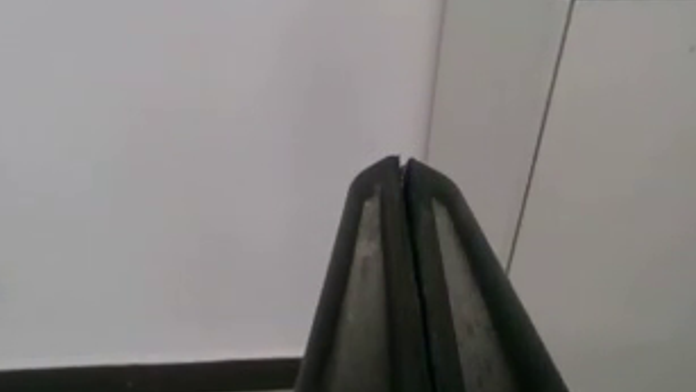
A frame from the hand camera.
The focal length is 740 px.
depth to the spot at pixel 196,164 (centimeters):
91.6
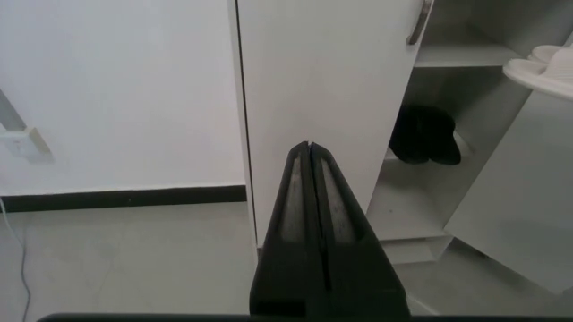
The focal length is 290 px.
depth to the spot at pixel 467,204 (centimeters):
73.4
